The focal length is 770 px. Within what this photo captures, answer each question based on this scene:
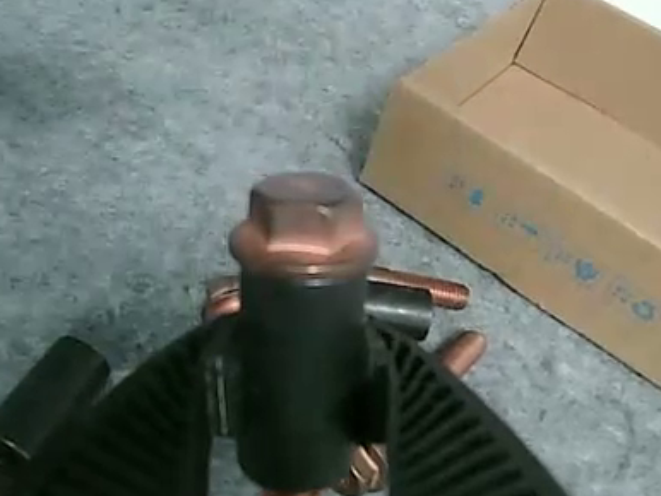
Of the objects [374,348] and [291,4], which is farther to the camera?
[291,4]

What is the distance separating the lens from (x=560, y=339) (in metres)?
0.27

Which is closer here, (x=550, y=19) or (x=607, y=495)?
(x=607, y=495)

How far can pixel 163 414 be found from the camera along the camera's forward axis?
0.326ft

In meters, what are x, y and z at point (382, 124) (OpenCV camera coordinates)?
(0.019, -0.046, 0.282)

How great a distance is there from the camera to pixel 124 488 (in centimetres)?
8.7

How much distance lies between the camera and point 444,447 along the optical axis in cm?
9.8

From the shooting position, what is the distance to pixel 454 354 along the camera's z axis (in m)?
0.25

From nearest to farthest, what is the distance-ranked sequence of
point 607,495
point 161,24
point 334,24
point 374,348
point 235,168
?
point 374,348 < point 607,495 < point 235,168 < point 161,24 < point 334,24

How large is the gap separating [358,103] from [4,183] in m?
0.15

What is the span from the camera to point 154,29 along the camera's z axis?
34.5 centimetres

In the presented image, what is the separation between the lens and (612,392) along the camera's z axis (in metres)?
0.26

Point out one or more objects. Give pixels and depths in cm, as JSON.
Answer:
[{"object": "loose sleeve", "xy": [33, 402], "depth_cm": 19.9}]

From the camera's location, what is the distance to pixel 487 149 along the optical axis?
25.8cm

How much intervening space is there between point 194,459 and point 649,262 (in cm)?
18.5

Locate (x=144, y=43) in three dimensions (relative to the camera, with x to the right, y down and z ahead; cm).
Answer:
(-8.2, -9.0, 33.7)

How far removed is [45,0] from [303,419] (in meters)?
0.29

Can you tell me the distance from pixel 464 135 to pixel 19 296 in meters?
0.15
